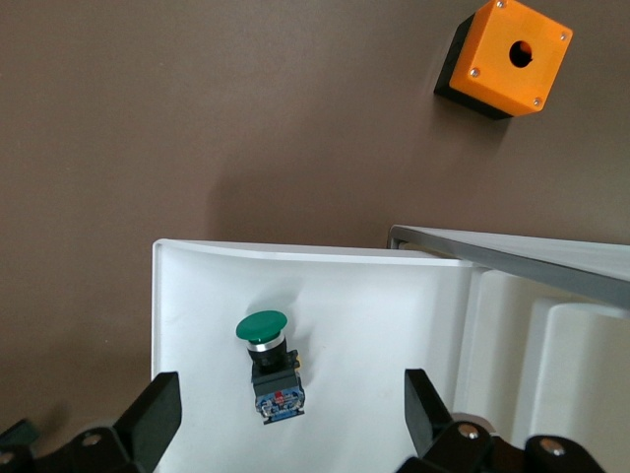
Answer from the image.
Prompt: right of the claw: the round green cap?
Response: no

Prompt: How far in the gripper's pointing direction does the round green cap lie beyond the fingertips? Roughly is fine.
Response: roughly 12 cm

